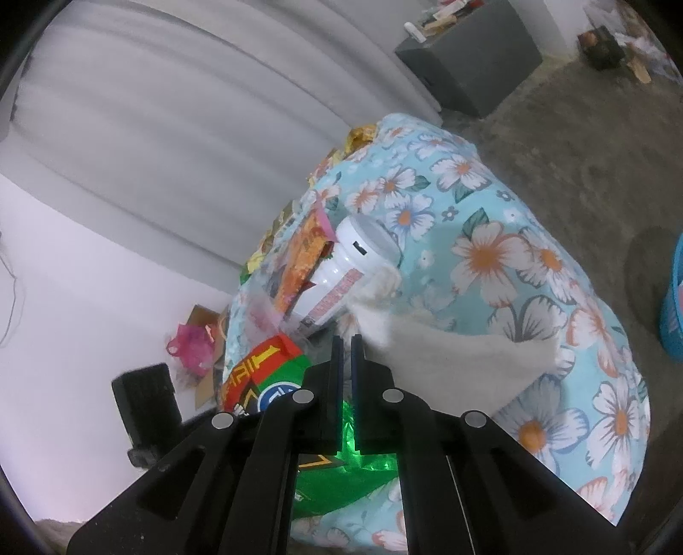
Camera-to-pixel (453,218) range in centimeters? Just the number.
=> 19.3
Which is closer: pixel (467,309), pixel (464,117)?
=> pixel (467,309)
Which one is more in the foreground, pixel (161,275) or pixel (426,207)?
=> pixel (426,207)
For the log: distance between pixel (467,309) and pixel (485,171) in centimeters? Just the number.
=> 13.6
